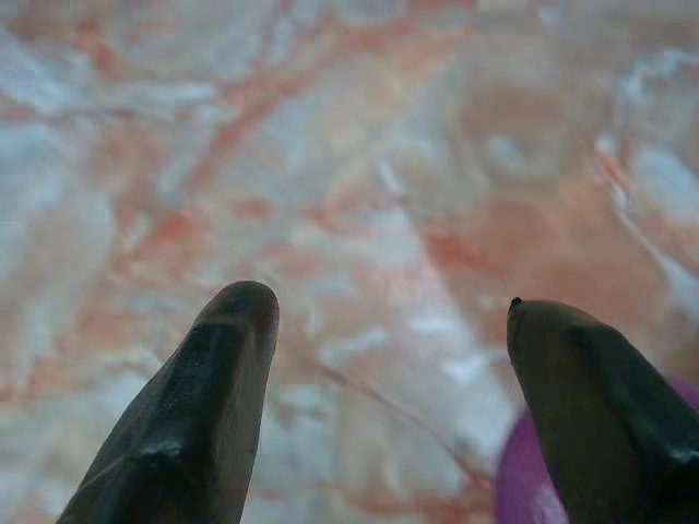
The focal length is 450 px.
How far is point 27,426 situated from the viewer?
23.6cm

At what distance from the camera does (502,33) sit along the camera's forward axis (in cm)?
34.5

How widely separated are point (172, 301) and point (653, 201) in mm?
285

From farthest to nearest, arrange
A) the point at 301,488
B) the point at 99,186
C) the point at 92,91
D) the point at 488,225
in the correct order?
the point at 92,91, the point at 99,186, the point at 488,225, the point at 301,488

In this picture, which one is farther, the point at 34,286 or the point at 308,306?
the point at 34,286

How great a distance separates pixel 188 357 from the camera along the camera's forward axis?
0.068 meters

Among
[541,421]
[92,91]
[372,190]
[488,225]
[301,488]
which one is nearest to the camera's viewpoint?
[541,421]

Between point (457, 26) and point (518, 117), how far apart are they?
120 millimetres

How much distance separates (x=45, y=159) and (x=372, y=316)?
31.2cm

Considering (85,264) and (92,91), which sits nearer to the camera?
(85,264)

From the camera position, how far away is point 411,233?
26.0 centimetres

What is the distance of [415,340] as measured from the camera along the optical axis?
22.5 cm

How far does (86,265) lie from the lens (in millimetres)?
289

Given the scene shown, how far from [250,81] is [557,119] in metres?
0.242

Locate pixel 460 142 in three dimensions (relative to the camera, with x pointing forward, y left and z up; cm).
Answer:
(29.1, -7.2, 8.1)

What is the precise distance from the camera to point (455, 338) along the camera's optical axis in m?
0.222

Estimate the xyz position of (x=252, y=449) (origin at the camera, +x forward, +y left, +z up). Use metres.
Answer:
(0.078, 0.018, -0.033)

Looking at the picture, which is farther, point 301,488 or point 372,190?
point 372,190

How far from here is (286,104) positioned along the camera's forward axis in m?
0.342

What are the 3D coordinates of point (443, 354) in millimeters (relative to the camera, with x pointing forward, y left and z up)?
(219, -46, -45)

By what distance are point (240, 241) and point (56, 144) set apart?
8.58 inches

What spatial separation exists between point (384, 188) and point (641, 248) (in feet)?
0.485

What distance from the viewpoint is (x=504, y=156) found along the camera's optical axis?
279 millimetres
